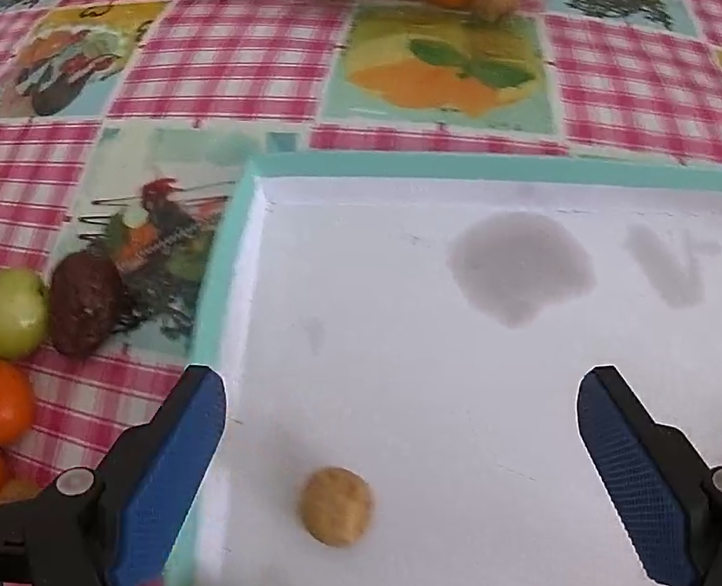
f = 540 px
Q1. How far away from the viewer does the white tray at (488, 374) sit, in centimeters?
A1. 19.3 centimeters

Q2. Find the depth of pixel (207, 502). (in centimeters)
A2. 17.5 centimeters

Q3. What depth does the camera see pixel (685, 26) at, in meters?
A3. 0.284 meters

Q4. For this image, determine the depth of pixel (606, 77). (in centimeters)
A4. 25.3 centimeters

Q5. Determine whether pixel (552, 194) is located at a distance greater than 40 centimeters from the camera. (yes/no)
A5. No

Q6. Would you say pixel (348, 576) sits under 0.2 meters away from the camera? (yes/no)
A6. Yes

